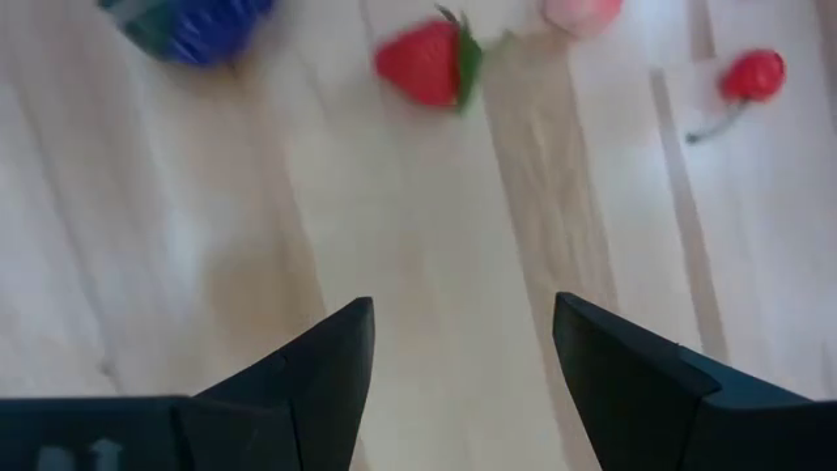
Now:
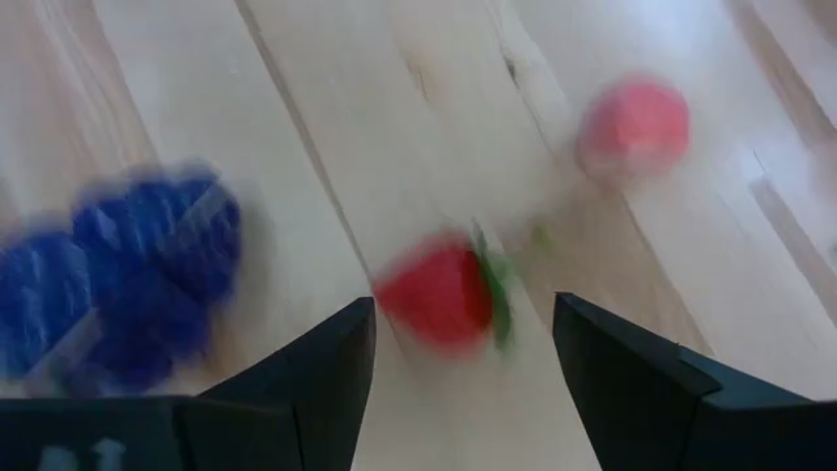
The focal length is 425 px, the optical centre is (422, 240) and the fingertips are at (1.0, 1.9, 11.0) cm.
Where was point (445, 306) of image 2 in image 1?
[425, 81]
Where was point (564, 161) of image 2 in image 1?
[532, 8]
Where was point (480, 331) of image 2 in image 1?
[448, 99]
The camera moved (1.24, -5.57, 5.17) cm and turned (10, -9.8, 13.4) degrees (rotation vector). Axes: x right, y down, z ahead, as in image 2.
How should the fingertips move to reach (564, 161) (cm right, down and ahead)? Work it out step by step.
Match in image 1: (532, 8)
Lens distortion: small
Corrected for the turn = (532, 8) rotated by (-10, 9.8, -13.4) degrees = (553, 62)
Parallax in y = 62 - 161 = -99 px
Pixels from centre = 62 - 240 = -178 px
Depth = (focal length × move down - pixels from centre × move ahead) / parallax = (425 × (-5.57) - (-178) × 5.17) / (-99) = (-2367.25 - (-920.26)) / (-99) = -1446.99 / (-99) = 14.6 cm
Right of the camera = (x - centre x) × depth / focal length = (564 - 422) × 14.6 / 425 = 4.9 cm
Down from the camera = (y - centre y) × depth / focal length = (161 - 240) × 14.6 / 425 = -2.7 cm
Offset = (right, down, depth) - fingertips = (4.9, -2.7, 14.6) - (1.0, 1.9, 11.0) = (3.9, -4.6, 3.6) cm
Between the fingers? no
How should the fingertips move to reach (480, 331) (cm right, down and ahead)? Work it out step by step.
Match in image 1: (448, 99)
Lens distortion: small
Corrected for the turn = (448, 99) rotated by (-10, 9.8, -13.4) degrees = (495, 165)
Parallax in y = 165 - 331 = -166 px
Pixels from centre = 165 - 240 = -75 px
Depth = (focal length × move down - pixels from centre × move ahead) / parallax = (425 × (-5.57) - (-75) × 5.17) / (-166) = (-2367.25 - (-387.75)) / (-166) = -1979.5 / (-166) = 11.9 cm
Right of the camera = (x - centre x) × depth / focal length = (480 - 422) × 11.9 / 425 = 1.6 cm
Down from the camera = (y - centre y) × depth / focal length = (331 - 240) × 11.9 / 425 = 2.5 cm
Offset = (right, down, depth) - fingertips = (1.6, 2.5, 11.9) - (1.0, 1.9, 11.0) = (0.6, 0.6, 0.9) cm
Between the fingers? maybe
